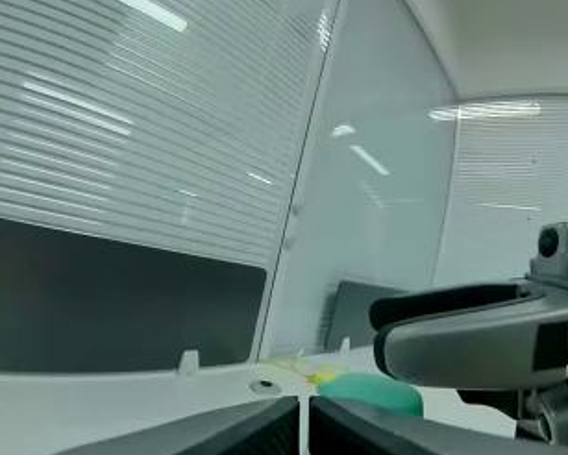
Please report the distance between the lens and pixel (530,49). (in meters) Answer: 1.35
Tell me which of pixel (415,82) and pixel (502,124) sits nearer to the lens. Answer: pixel (415,82)
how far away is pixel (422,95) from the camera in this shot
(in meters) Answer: 1.28
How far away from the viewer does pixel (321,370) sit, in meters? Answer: 0.69
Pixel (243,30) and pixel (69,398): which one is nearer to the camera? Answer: pixel (69,398)
